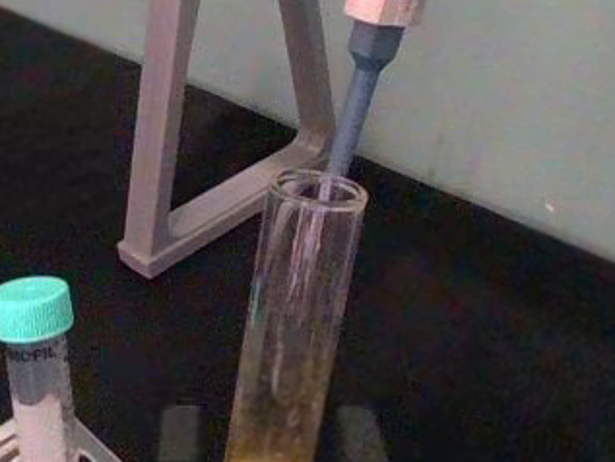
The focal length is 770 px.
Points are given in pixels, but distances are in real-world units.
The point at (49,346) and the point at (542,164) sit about 0.31 metres from each other.
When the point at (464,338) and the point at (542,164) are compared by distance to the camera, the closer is the point at (464,338).
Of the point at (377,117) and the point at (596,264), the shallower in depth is the point at (596,264).
